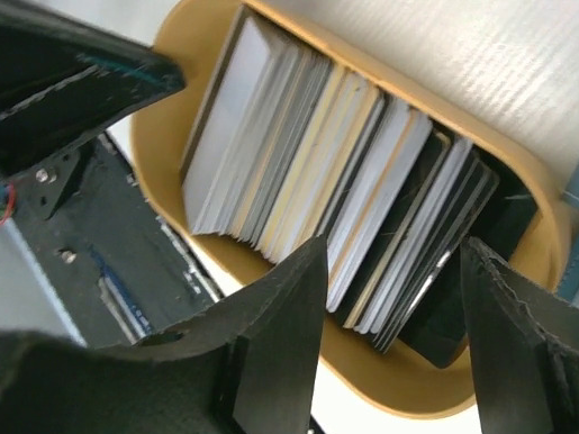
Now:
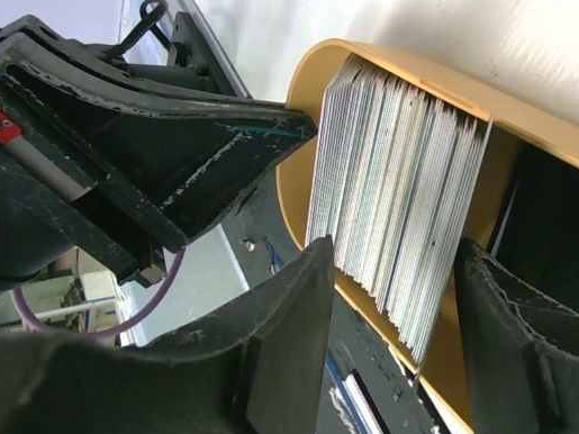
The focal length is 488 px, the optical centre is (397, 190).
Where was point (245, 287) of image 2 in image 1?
[56, 306]
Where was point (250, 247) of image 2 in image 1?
[68, 259]
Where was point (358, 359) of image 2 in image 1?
hidden
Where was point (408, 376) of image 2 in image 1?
hidden
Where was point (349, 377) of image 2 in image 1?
hidden
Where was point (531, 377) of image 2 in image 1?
on the gripper
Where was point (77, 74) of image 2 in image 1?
out of view
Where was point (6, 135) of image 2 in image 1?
moved
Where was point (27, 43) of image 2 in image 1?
out of view
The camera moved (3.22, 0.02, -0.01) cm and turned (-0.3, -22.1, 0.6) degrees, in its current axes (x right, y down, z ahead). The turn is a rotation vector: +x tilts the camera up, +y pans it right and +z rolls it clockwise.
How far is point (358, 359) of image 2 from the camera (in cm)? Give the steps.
Match in image 1: hidden, so can't triangulate
Estimated depth ≈ 28.8 cm
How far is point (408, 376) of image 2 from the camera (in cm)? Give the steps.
Match in image 1: hidden, so can't triangulate
Estimated depth ≈ 25.5 cm
